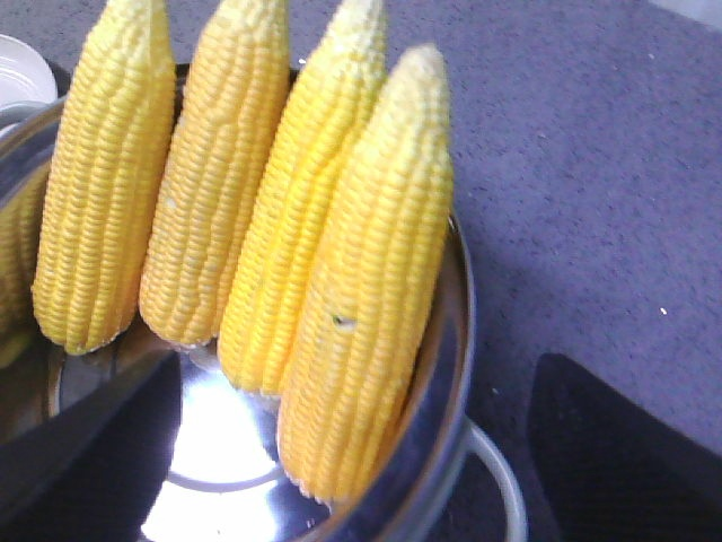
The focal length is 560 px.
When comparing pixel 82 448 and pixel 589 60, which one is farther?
pixel 589 60

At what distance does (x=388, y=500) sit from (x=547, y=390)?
0.317ft

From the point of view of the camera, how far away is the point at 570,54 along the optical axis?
0.437m

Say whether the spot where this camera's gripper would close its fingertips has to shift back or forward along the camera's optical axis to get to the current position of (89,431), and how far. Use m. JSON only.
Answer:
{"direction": "back", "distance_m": 0.037}

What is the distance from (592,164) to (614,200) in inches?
1.21

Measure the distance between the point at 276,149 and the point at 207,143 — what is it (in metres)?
0.031

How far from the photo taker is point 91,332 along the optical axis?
276mm

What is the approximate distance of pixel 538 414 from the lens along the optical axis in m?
0.118

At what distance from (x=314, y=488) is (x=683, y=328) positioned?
0.244 m

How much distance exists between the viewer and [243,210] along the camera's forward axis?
251 mm

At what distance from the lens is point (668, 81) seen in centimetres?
42.4

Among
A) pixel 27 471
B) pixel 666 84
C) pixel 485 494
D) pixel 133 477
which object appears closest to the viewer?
pixel 27 471

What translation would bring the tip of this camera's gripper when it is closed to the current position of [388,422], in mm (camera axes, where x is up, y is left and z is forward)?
(-34, -9, 92)

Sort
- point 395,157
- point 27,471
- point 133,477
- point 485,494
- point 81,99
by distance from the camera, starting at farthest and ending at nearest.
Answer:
1. point 485,494
2. point 81,99
3. point 395,157
4. point 133,477
5. point 27,471

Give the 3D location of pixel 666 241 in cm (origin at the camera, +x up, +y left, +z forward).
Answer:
(0.8, -19.4, 36.5)

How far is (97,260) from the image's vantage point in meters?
0.257

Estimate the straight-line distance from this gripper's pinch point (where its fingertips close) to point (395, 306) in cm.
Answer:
8.1

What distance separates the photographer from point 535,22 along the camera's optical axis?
1.492 ft

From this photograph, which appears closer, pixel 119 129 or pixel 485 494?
pixel 119 129

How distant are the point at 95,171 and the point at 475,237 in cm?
23.2

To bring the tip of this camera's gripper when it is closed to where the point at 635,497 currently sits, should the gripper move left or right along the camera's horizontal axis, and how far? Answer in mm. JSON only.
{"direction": "right", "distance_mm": 39}

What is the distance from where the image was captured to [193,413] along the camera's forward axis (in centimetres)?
30.2

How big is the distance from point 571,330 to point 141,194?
0.831ft

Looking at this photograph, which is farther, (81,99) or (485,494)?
(485,494)

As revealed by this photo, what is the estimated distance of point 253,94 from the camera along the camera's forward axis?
0.233 m

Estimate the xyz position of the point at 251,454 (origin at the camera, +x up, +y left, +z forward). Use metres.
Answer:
(-0.103, 0.057, 0.288)

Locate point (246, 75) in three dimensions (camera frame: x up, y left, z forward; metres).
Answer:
(0.072, 0.048, 0.230)
